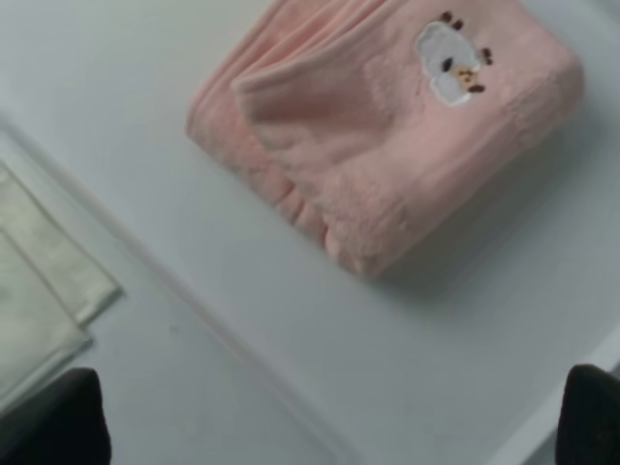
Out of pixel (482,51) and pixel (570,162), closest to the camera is pixel (482,51).
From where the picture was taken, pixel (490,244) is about 32 cm away.
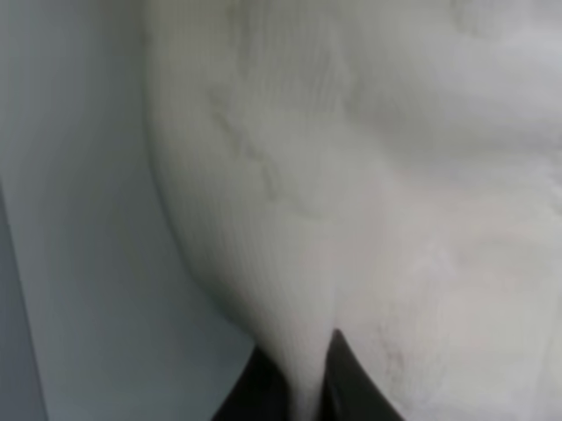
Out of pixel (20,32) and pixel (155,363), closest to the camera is pixel (20,32).
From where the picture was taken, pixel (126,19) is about 14 cm away.
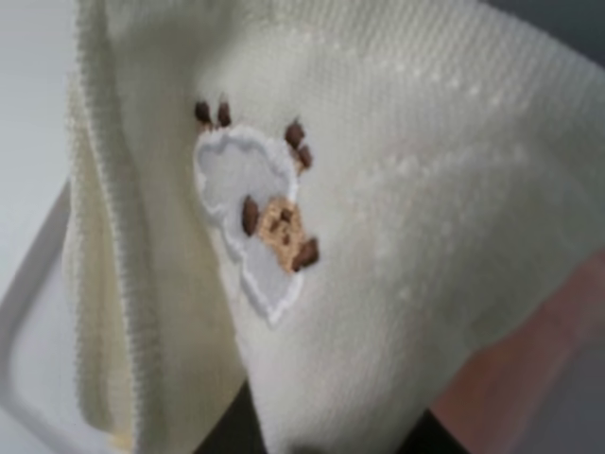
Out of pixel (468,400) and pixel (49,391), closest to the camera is pixel (468,400).
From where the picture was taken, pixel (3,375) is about 35 cm away.
